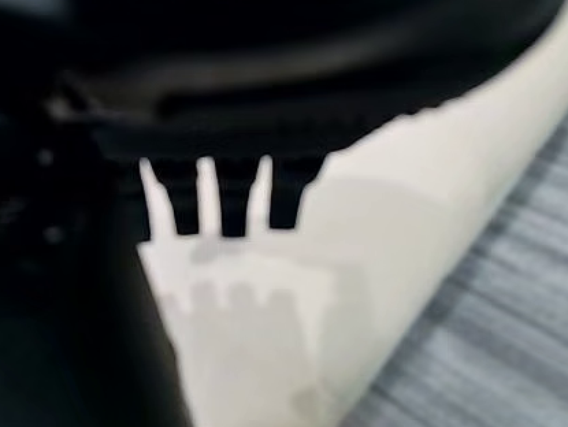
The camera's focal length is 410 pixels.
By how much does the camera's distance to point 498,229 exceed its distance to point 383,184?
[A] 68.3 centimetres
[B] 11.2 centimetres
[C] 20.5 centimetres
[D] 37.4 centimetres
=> [D]
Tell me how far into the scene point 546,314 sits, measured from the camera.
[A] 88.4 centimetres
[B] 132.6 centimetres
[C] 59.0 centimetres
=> [C]
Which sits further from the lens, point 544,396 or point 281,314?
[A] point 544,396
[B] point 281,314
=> [A]
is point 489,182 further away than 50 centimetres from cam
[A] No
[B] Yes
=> [A]
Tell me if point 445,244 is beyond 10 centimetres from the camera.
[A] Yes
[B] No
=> [A]
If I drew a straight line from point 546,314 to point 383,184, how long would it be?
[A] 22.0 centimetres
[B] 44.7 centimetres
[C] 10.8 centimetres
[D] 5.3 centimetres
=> [B]
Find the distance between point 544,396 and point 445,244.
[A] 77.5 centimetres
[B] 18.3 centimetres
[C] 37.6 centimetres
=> [C]
